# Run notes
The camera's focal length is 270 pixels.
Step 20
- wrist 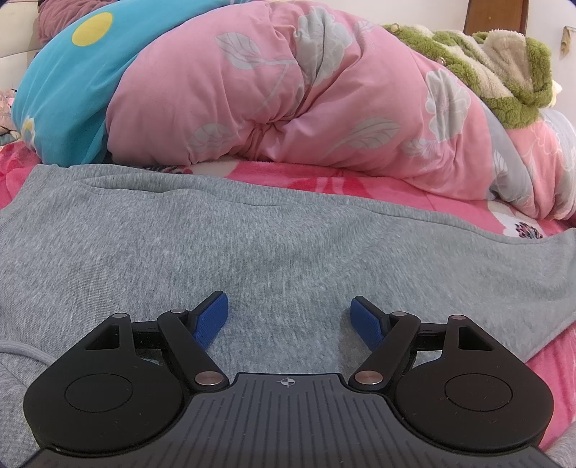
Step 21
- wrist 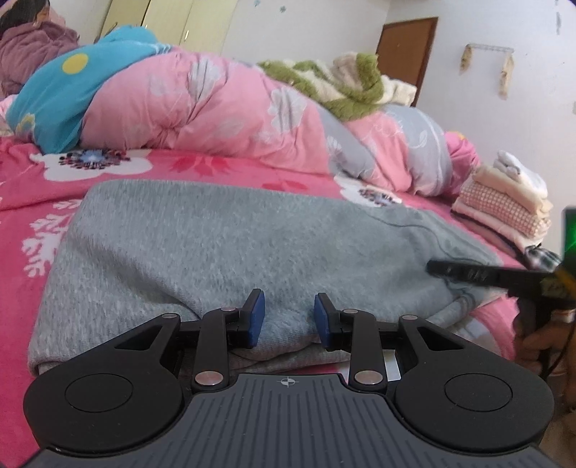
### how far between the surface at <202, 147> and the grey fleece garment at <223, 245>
roughly 36.3 cm

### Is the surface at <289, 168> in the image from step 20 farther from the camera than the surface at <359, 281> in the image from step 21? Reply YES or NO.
YES

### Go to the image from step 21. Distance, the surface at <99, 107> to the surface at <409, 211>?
roughly 54.0 cm

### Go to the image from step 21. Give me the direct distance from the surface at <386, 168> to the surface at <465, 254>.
roughly 42.6 cm

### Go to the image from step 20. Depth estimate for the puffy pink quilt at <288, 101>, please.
roughly 26.4 cm

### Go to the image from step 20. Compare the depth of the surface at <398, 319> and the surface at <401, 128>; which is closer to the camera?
the surface at <398, 319>

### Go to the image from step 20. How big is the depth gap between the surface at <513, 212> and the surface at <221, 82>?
roughly 17.6 cm

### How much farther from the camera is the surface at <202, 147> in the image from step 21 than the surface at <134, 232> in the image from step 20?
33.1 cm

